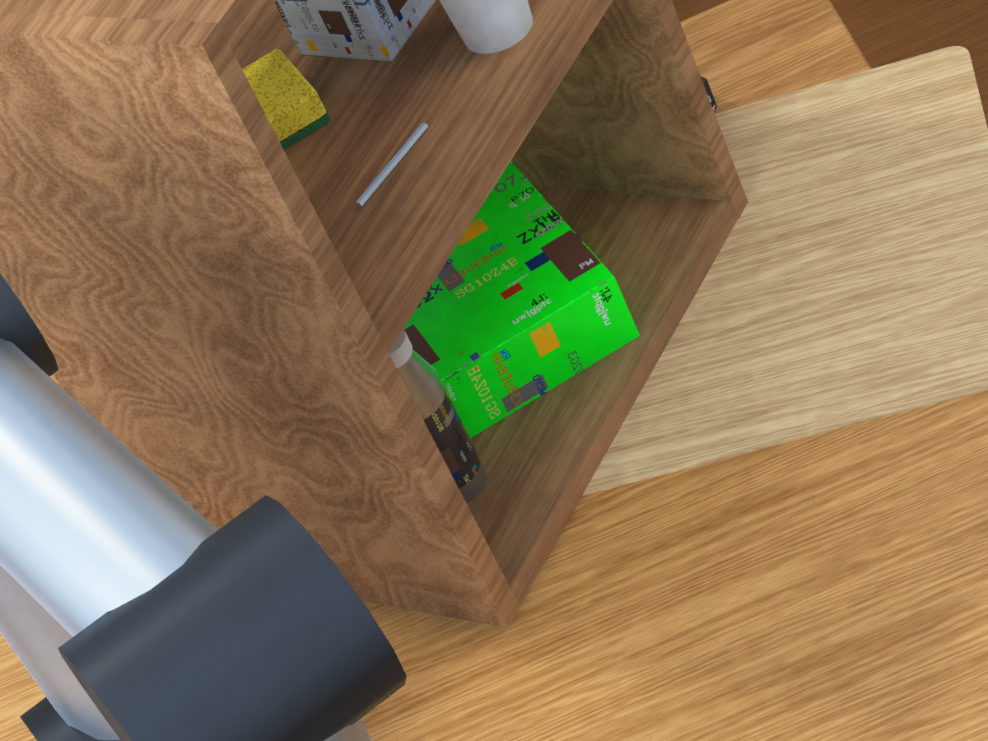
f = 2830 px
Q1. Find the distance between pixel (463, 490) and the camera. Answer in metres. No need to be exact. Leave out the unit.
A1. 1.9

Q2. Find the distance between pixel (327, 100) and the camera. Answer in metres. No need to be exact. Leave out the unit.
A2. 1.8

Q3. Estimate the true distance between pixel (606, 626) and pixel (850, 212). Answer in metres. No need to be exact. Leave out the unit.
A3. 0.4

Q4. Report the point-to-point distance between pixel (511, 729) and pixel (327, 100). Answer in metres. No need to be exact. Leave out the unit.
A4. 0.4

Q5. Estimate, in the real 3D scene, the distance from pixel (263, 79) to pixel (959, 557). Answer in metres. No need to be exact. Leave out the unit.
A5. 0.5

